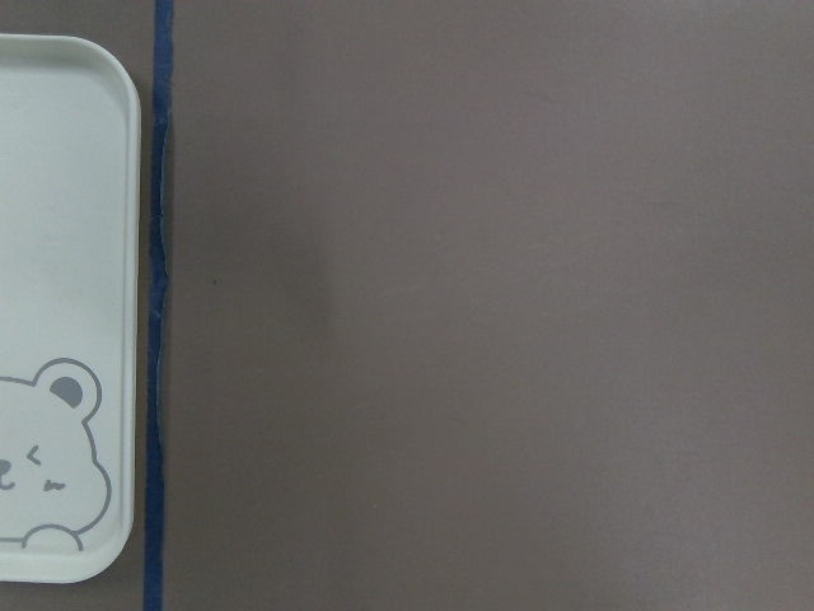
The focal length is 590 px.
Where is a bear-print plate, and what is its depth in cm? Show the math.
Pixel: (69, 101)
Edge pixels: (69, 37), (69, 581)
Size in the image = 581 - 37 = 544 px
Actual size ~ 27.0 cm
Distance = focal length * actual size / size in the image = 590 * 27.0 / 544 = 29.3 cm
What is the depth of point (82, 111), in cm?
29.3
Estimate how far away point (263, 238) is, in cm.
30.2
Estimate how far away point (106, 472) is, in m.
0.30
